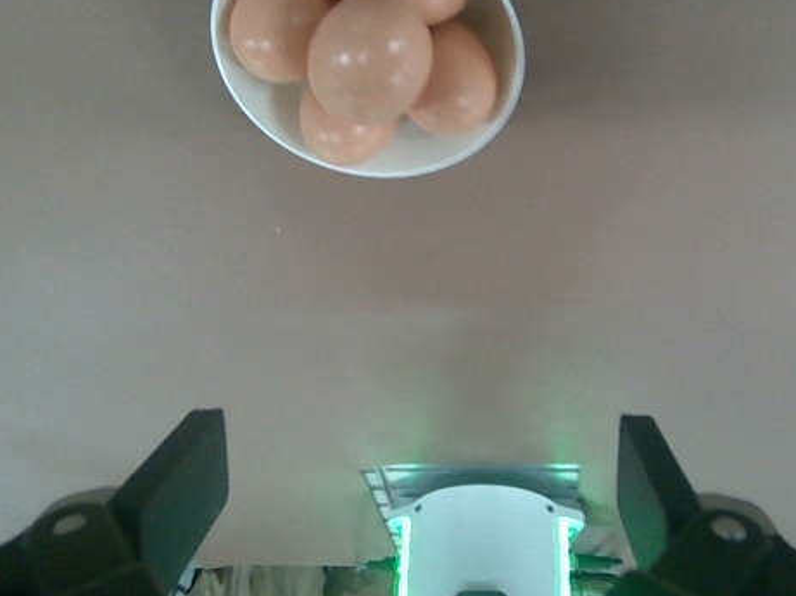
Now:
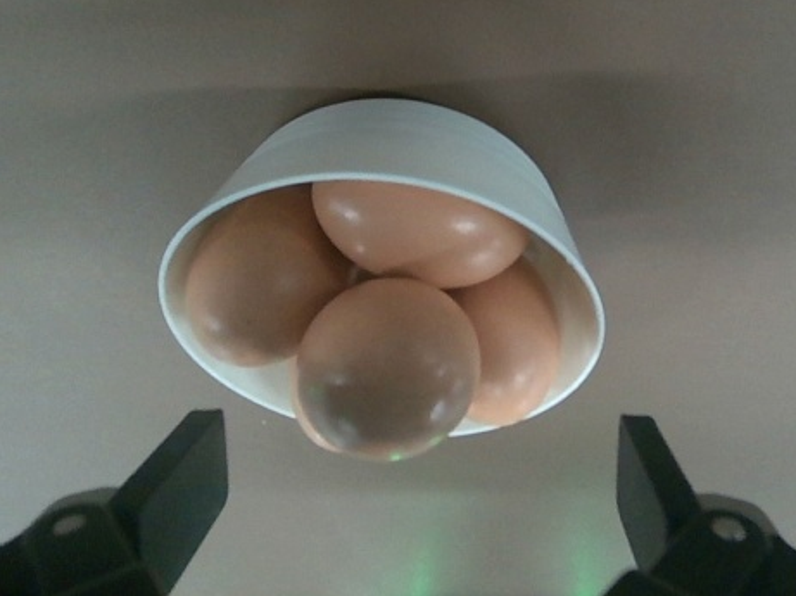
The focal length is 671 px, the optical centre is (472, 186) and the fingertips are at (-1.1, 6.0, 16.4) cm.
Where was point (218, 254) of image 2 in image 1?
out of view
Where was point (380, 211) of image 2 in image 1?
out of view
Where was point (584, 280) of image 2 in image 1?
[512, 22]
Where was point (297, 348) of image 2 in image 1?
[306, 67]
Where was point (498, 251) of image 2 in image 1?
out of view
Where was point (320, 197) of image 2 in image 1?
out of view
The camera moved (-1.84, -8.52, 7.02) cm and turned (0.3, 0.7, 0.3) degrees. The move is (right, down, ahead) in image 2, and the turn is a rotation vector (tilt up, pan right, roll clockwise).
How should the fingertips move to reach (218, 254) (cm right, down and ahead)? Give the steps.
Same point in image 1: out of view, so can't triangulate
Depth ≈ 17.1 cm
Right of the camera = (x - centre x) · depth / focal length = (218 - 472) · 17.1 / 671 = -6.5 cm
Down from the camera = (y - centre y) · depth / focal length = (254 - 186) · 17.1 / 671 = 1.7 cm
Offset = (right, down, depth) - fingertips = (-6.5, 1.7, 17.1) - (-1.1, 6.0, 16.4) = (-5.4, -4.3, 0.7) cm
Would closing now pinch that exact spot? no
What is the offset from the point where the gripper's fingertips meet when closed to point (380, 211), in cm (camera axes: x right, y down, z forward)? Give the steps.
Same point in image 1: out of view, so can't triangulate
Depth ≈ 15.5 cm
Right of the camera = (x - centre x) · depth / focal length = (380 - 472) · 15.5 / 671 = -2.1 cm
Down from the camera = (y - centre y) · depth / focal length = (211 - 186) · 15.5 / 671 = 0.6 cm
Offset = (right, down, depth) - fingertips = (-2.1, 0.6, 15.5) - (-1.1, 6.0, 16.4) = (-1.0, -5.4, -0.9) cm
Would closing now pinch that exact spot? no
